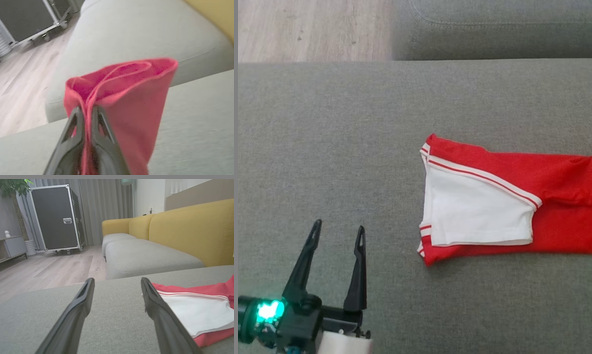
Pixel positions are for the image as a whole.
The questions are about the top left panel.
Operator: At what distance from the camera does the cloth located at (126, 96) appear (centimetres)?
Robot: Somewhere near 11.7 cm.
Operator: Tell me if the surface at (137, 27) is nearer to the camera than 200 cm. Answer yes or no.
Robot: Yes.
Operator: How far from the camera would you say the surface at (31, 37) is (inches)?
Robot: Around 99.9 in.
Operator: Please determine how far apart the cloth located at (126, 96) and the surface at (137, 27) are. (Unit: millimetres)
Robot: approx 618 mm
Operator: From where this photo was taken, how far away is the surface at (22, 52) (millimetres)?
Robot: It's 2695 mm away.
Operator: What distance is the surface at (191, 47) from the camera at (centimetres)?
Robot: Looks like 51.6 cm.
